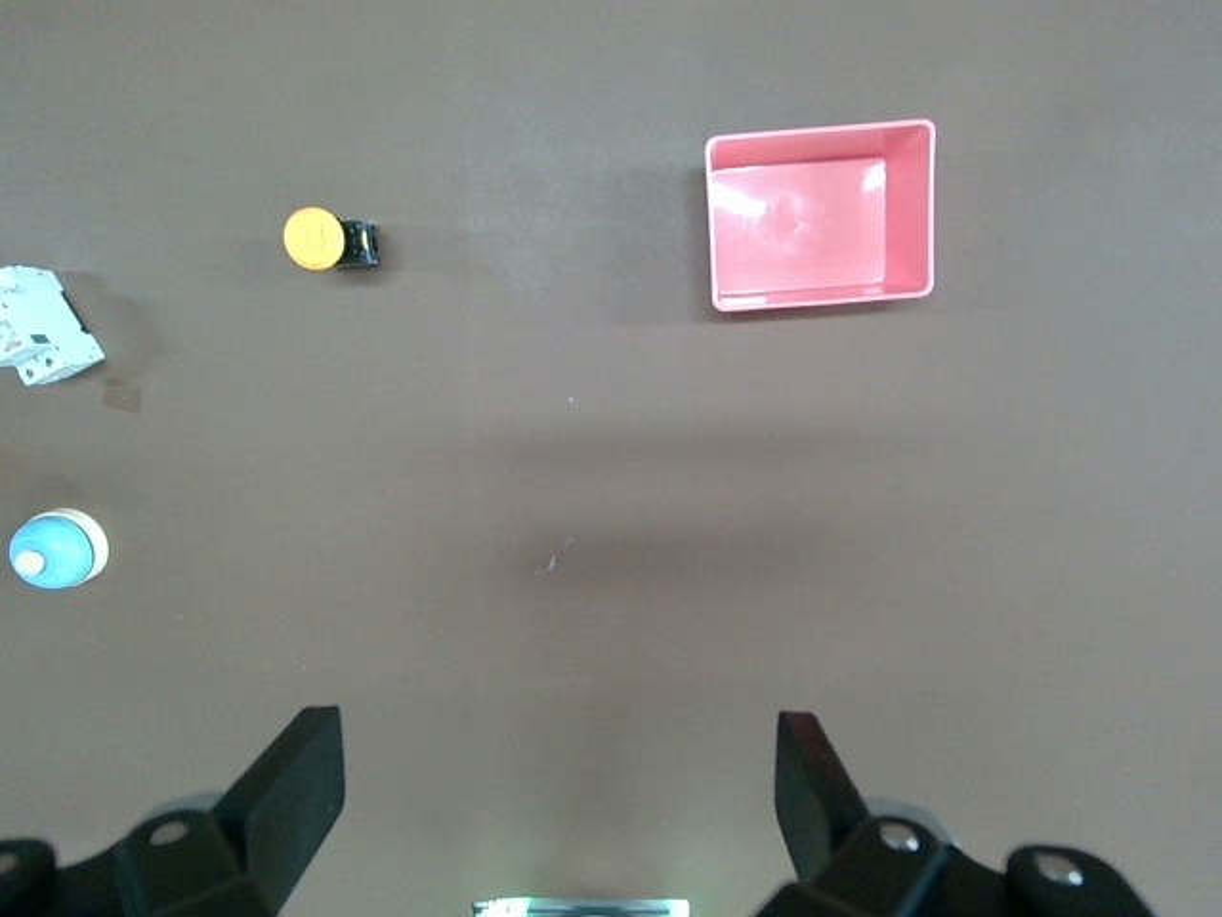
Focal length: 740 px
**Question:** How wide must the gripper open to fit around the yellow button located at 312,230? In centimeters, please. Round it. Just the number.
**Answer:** 4

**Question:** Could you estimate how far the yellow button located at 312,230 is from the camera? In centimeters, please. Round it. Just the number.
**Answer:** 47

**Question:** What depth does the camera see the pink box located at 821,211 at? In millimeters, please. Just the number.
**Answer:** 535

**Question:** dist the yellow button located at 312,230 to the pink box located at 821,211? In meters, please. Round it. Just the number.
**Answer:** 0.35

